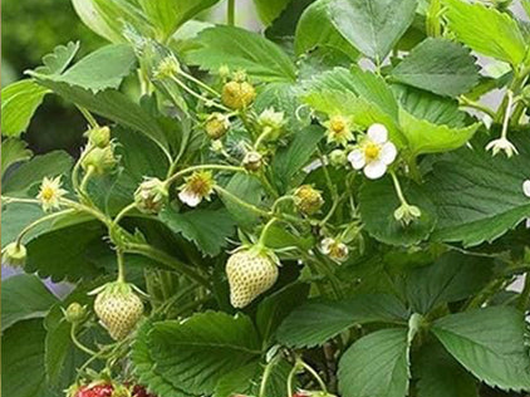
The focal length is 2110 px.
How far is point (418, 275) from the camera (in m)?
1.06
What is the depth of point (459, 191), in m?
1.05
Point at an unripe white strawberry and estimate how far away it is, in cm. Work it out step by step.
Pixel: (250, 274)
Opposite edges: (232, 305), (264, 249)
Size in the image = sqrt((264 - 232)^2 + (305 - 249)^2) = 64 px
Actual size: about 3.1 cm
Depth = focal length * actual size / size in the image = 2110 * 3.1 / 64 = 102.2 cm
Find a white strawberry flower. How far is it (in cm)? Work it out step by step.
Pixel: (373, 153)
Opposite edges: (366, 175), (384, 127)
Size in the image = sqrt((384 - 366)^2 + (175 - 127)^2) = 51 px
Actual size: about 2.4 cm
Depth = focal length * actual size / size in the image = 2110 * 2.4 / 51 = 99.3 cm
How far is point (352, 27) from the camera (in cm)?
107.9
